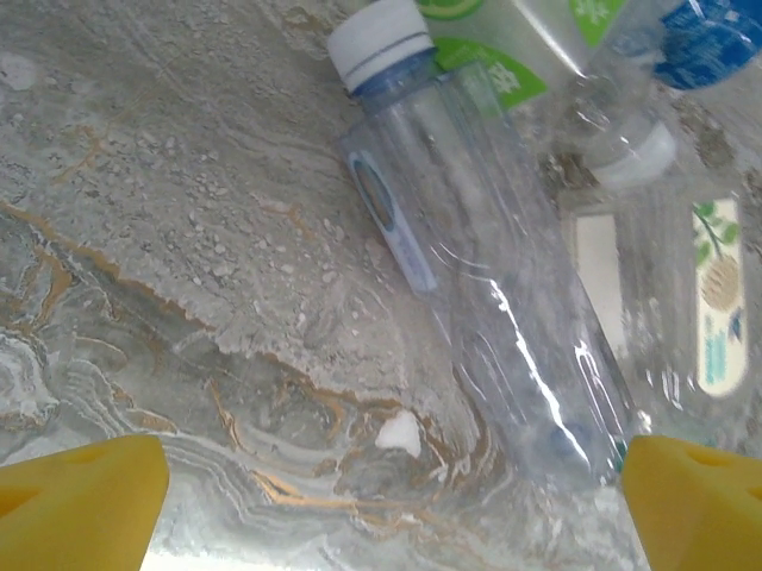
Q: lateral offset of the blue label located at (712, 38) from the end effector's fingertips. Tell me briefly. I'd say 13.1 centimeters right.
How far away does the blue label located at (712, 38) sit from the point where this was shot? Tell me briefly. Its depth is about 19.0 centimeters.
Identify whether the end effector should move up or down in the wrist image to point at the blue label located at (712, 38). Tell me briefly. Camera frame says up.
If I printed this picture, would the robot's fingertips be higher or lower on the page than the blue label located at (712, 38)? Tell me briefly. In the picture, the robot's fingertips appear lower than the blue label located at (712, 38).
